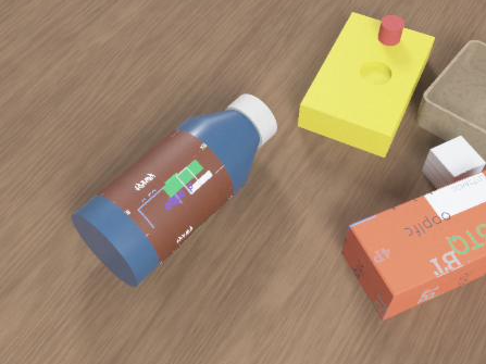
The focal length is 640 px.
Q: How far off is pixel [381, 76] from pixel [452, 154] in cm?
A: 7.1
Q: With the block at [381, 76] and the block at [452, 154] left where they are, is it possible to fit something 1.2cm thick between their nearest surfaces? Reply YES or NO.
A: YES
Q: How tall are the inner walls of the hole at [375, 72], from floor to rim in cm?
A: 0.4
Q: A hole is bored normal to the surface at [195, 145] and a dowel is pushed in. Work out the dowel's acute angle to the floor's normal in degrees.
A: 4
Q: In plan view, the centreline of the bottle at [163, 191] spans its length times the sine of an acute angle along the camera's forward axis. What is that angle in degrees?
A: 49
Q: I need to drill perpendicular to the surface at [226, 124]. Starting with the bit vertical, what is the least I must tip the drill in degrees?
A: 27
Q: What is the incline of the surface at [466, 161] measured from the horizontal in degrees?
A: 0
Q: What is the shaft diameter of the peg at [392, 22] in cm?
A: 1.5
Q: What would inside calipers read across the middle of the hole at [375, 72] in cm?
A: 2.0
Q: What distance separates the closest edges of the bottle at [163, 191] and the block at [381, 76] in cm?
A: 2.6
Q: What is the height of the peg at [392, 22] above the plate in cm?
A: 1.3
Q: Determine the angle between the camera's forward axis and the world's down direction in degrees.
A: 34
